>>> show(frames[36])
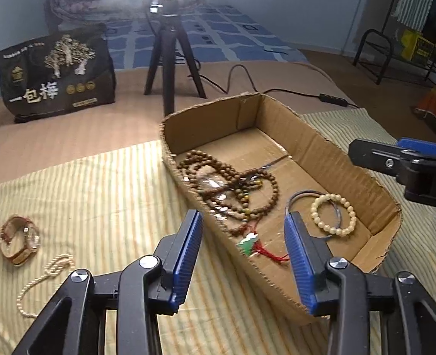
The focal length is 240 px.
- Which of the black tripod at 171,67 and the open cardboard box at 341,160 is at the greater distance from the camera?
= black tripod
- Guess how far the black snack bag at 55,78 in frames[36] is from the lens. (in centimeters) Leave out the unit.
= 32.3
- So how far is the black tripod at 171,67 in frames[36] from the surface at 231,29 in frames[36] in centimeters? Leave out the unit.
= 67.9
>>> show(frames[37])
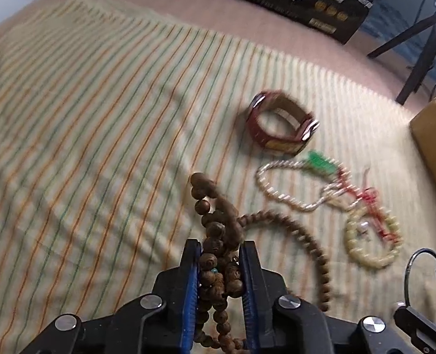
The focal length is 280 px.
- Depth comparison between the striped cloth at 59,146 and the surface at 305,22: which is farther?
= surface at 305,22
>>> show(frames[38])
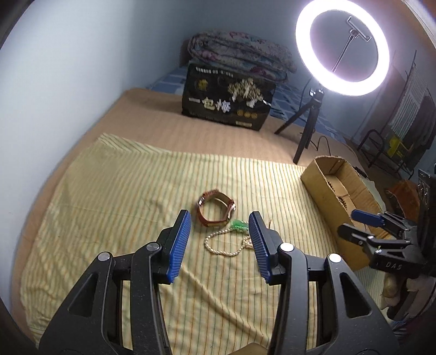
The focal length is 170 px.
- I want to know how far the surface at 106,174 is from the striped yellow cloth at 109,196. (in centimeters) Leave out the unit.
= 4.7
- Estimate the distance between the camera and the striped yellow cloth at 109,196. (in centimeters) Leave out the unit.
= 22.6
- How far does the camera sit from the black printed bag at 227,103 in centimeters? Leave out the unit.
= 42.1
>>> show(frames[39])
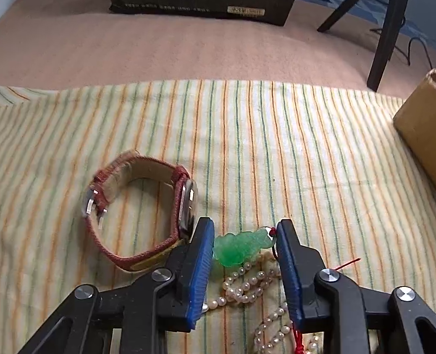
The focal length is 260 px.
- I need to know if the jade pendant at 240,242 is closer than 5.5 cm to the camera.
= No
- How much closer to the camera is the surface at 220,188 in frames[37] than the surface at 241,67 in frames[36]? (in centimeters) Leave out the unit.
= 34.6
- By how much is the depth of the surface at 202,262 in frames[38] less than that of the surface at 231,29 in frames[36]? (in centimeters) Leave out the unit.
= 62.7
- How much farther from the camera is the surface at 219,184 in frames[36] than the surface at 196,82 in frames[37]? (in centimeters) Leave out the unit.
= 5.5
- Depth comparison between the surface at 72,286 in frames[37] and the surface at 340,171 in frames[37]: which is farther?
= surface at 340,171 in frames[37]
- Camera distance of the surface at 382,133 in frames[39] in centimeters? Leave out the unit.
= 19.1
